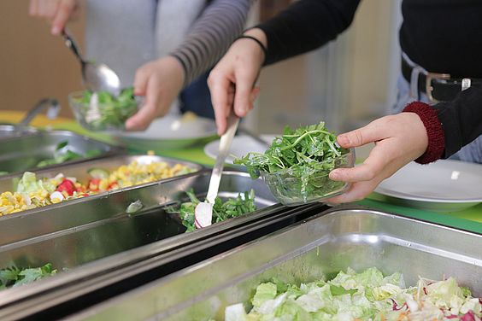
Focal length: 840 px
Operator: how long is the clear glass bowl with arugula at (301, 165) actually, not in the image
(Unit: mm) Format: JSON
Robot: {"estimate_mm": 155}
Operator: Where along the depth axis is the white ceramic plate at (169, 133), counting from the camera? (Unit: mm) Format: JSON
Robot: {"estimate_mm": 1780}
